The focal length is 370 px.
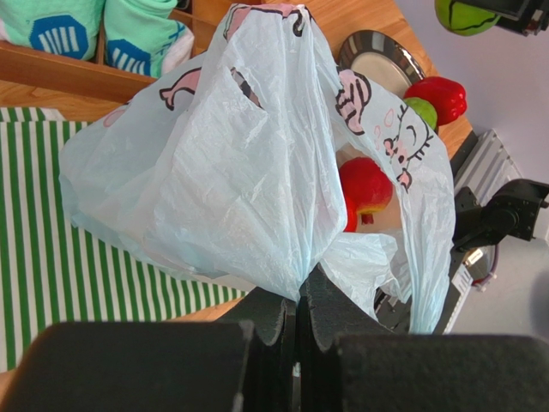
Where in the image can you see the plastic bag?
[213, 172]

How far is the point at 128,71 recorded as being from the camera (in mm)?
343

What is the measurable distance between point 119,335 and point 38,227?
33.3 cm

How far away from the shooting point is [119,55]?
34.1 cm

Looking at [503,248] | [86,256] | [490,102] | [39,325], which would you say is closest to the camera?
[39,325]

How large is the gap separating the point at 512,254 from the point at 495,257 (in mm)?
77

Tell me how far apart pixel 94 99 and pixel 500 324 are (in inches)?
27.13

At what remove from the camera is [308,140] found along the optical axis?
11.7cm

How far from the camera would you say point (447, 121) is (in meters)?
0.555

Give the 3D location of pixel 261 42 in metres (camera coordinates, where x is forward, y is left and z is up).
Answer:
(0.120, 0.004, 0.053)

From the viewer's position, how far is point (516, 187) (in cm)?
50.5

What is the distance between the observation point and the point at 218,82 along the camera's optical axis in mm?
117

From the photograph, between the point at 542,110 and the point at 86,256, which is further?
the point at 542,110

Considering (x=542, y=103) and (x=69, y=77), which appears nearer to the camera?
(x=69, y=77)

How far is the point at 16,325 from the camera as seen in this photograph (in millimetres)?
291

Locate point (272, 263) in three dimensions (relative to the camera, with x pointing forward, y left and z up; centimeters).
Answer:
(10.6, 0.0, -1.6)

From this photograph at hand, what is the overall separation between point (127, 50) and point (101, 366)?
36.3 cm

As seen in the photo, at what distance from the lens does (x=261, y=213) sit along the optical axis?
11.0cm
